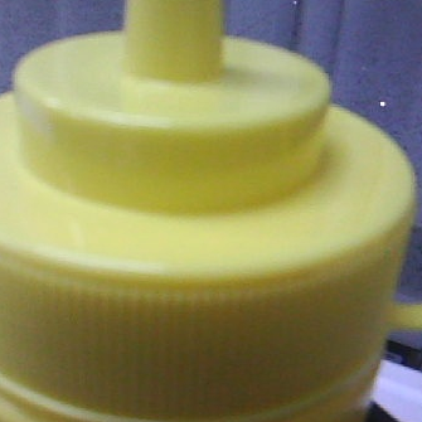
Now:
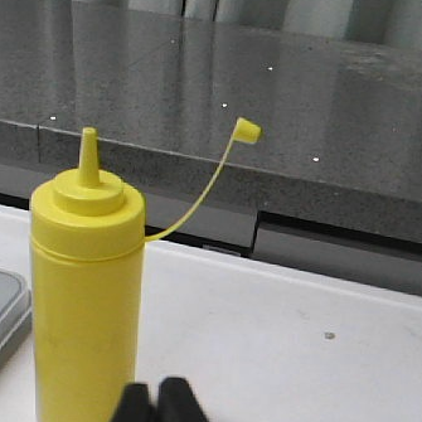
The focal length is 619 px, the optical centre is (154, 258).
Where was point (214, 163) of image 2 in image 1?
hidden
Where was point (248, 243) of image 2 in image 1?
[418, 343]
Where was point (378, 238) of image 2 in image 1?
out of view
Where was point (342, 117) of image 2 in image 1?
out of view
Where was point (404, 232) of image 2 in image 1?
out of view
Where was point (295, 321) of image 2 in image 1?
out of view
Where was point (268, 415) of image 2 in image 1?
out of view
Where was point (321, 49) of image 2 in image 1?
out of view
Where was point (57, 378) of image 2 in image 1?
out of view
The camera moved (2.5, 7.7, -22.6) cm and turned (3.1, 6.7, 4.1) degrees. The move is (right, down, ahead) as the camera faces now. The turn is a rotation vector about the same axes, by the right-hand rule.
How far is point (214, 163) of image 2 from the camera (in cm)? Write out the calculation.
In image 1: hidden, so can't triangulate
Depth ≈ 56.6 cm
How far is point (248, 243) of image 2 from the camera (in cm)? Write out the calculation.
In image 1: (418, 343)
Lens distortion: small
With the camera's turn undone = (418, 343) rotated by (-3.1, -6.7, -4.1) degrees = (344, 357)
Shift in y = 357 - 243 = 114 px
Pixels from centre = 357 - 258 = 99 px
Depth = (focal length * move down - pixels from centre * move ahead) / shift = (619 * 7.7 - 99 * (-22.6)) / 114 = (4766.3 - (-2237.4)) / 114 = 7003.7 / 114 = 61.4 cm
